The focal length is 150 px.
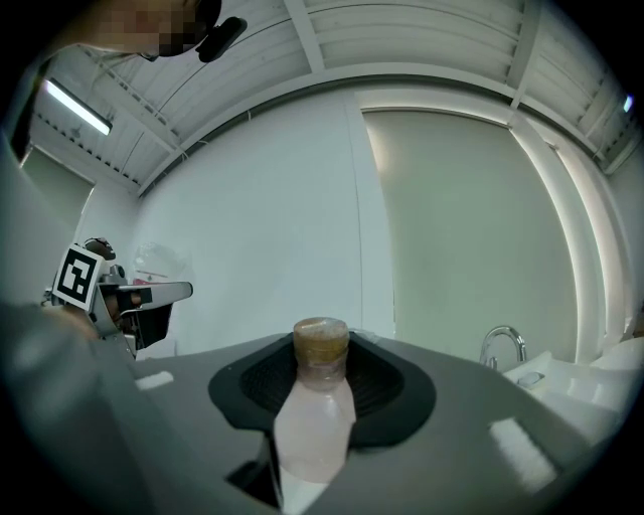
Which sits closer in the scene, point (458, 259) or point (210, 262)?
point (458, 259)

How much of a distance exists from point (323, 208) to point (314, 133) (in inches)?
21.78

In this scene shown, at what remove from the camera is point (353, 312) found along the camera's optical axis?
43.8 centimetres

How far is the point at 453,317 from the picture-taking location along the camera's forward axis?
49.2 cm

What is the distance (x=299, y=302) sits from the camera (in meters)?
0.488

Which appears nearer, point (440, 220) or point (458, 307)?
point (458, 307)

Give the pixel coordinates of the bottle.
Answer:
(314, 417)

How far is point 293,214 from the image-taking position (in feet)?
1.948

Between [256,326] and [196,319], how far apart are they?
0.386m

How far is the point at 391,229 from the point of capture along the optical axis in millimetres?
653

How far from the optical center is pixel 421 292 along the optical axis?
55.4 centimetres

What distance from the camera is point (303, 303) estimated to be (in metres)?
0.483

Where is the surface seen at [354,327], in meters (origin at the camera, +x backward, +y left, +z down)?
(-0.423, -0.094, 0.217)

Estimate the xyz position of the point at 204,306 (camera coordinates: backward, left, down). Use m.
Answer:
(-0.589, 0.556, 0.242)

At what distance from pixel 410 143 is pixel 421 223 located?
1.996 ft

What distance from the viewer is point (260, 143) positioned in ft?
2.821

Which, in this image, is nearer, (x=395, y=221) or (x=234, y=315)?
(x=234, y=315)

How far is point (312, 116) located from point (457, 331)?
1.448m
